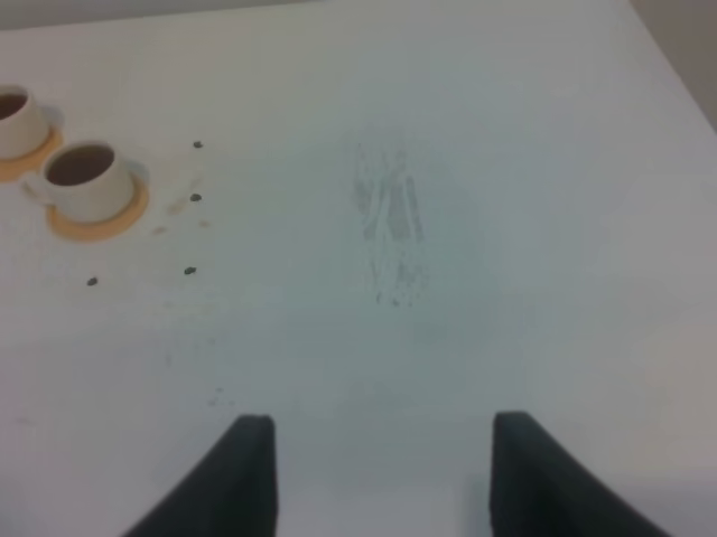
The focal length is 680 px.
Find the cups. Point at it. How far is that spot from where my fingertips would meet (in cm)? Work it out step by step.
Where the fingertips would meet: pixel (375, 439), depth ≈ 12.0 cm
Cups: pixel (89, 179), depth ≈ 50.5 cm
Ahead = object depth - fingertip depth = 50.5 - 12.0 = 38.5 cm
Right of the fingertips ≈ -20.2 cm
Down from the fingertips ≈ -9.6 cm
Distance = √(ahead² + right² + down²) = √(38.5² + (-20.2)² + (-9.6)²) = 44.5 cm
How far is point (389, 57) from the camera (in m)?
0.625
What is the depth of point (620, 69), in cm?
59.8
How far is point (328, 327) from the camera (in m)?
0.439
